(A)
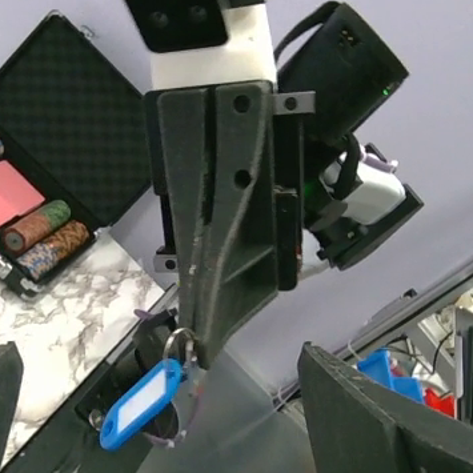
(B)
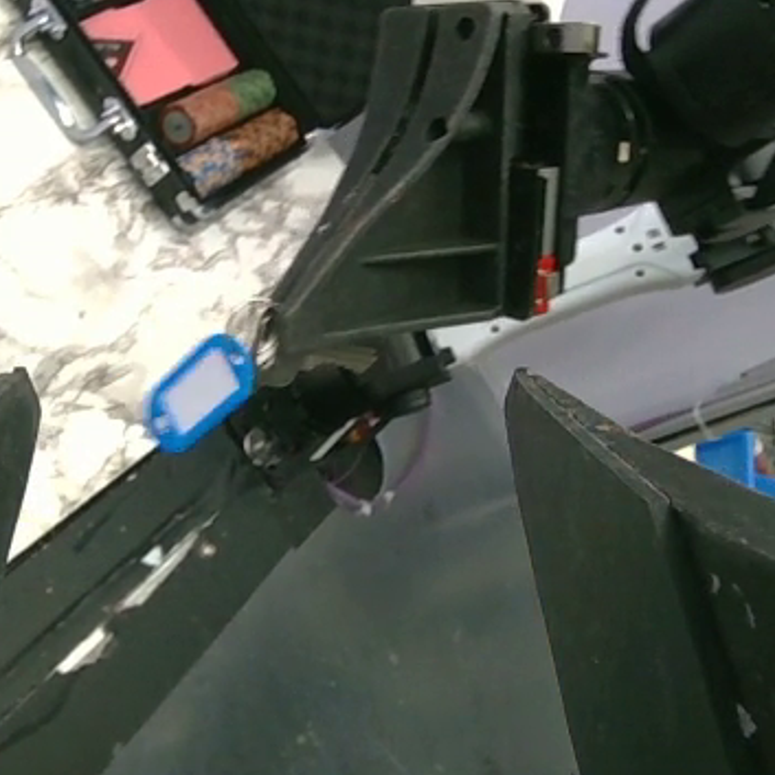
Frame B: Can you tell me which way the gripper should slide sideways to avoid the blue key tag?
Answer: right
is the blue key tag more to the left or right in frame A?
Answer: left
